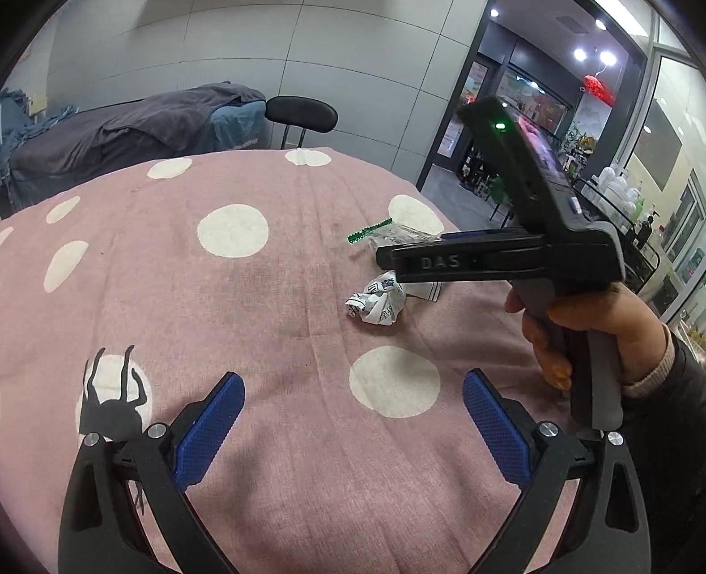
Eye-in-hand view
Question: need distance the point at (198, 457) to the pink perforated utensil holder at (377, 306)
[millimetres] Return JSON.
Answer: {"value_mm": null}

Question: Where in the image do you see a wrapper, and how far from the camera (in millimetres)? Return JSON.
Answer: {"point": [377, 229], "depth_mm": 275}

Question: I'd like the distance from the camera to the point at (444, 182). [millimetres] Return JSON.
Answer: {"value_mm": 3425}

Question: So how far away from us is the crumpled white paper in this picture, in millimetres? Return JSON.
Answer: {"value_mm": 223}

